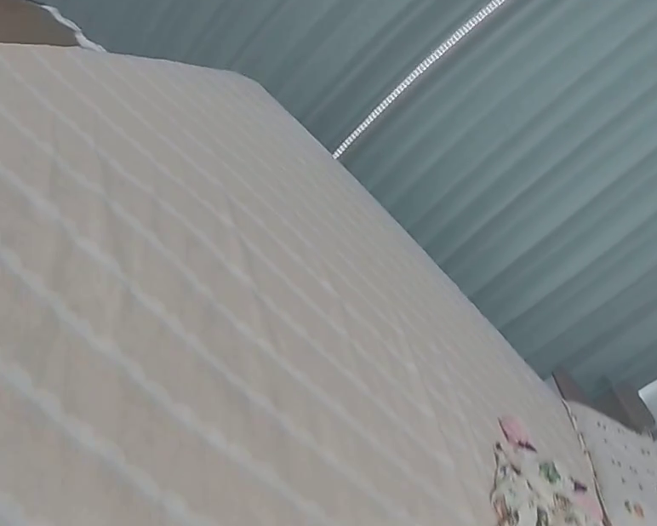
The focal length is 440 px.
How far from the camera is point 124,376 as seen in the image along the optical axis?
333 mm

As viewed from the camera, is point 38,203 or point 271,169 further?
point 271,169

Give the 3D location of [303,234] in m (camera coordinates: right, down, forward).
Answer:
(-0.044, -0.050, 0.792)

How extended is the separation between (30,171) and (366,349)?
1.582ft

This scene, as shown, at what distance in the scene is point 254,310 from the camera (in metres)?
0.53

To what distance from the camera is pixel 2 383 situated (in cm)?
25.9

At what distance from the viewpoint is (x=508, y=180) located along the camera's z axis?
5.337 feet

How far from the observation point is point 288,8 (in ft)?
5.37

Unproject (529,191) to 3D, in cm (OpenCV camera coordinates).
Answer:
(74.7, -29.8, 161.6)

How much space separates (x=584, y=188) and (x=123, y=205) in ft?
5.27

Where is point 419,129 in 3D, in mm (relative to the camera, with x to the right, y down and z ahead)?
(325, -502, 1655)

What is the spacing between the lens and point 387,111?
1.66 metres

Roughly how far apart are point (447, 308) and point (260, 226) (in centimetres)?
63.8

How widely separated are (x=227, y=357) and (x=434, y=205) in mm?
1425

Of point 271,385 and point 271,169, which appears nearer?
point 271,385

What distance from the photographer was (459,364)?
2.967 feet

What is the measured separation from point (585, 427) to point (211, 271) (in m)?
1.39

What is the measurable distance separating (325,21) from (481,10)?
544 mm

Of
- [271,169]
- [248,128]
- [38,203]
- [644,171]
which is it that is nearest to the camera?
[38,203]

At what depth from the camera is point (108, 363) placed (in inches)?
13.10

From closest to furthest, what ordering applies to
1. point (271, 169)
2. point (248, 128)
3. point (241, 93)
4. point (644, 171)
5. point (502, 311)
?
point (271, 169) → point (248, 128) → point (241, 93) → point (644, 171) → point (502, 311)

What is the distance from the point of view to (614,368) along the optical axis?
1.72m
